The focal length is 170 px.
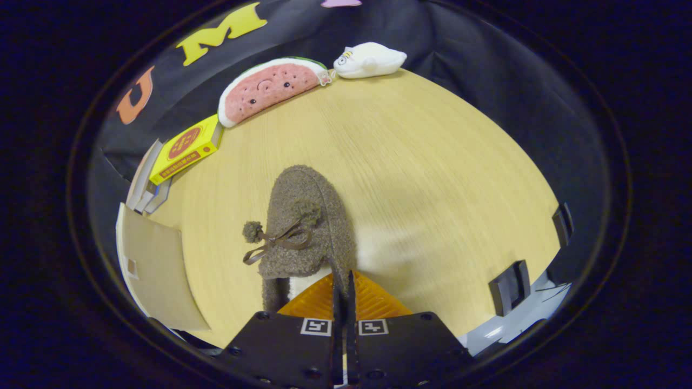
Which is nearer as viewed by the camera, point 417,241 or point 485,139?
point 417,241

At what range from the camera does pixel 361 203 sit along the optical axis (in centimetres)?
20.6

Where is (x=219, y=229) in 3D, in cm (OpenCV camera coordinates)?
(-20.6, 5.8, 21.1)

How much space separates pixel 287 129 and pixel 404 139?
220 mm

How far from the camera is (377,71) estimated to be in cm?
33.3

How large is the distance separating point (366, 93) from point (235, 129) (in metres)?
0.354

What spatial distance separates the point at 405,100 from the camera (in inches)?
12.45

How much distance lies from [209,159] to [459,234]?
52.1 cm

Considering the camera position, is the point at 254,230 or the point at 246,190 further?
the point at 246,190

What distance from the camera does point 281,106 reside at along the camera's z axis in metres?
0.368

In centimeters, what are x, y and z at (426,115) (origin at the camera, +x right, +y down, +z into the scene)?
(14.8, -18.5, 28.3)

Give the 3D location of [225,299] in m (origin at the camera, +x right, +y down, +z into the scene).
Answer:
(-0.182, 0.169, 0.153)

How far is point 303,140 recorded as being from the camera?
27.9cm

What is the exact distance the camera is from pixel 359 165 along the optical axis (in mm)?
236

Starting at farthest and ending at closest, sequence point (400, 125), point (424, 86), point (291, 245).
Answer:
point (424, 86) > point (400, 125) > point (291, 245)

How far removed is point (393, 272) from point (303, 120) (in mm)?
339

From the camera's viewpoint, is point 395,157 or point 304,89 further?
point 304,89

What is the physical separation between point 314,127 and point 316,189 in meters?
0.202

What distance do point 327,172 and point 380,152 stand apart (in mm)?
85

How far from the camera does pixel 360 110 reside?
30.8 centimetres

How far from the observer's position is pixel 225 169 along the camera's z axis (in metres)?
0.276

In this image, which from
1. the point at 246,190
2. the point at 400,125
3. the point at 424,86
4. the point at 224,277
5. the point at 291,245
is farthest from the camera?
the point at 424,86

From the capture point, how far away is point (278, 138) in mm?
294
